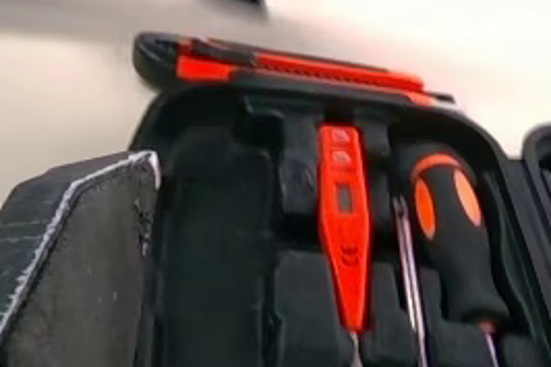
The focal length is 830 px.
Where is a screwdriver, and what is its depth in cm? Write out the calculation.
Pixel: (446, 206)
Opposite edges: (448, 305), (498, 292)
Span in the image = √((498 − 448)² + (305 − 292)²) = 52 px
Physical span ≈ 1.8 cm
Distance = focal length × physical span ÷ span in the image = 830 × 1.8 ÷ 52 = 28.7 cm
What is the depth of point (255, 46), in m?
0.385
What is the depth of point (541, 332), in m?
0.258
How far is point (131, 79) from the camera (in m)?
0.365
